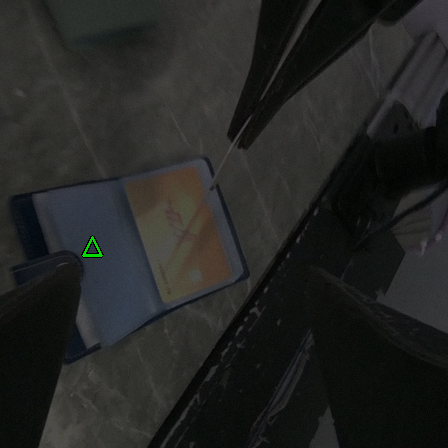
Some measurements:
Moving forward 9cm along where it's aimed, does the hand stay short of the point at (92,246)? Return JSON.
{"answer": false}
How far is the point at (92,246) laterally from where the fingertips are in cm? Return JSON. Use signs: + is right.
{"right_cm": -6.3}
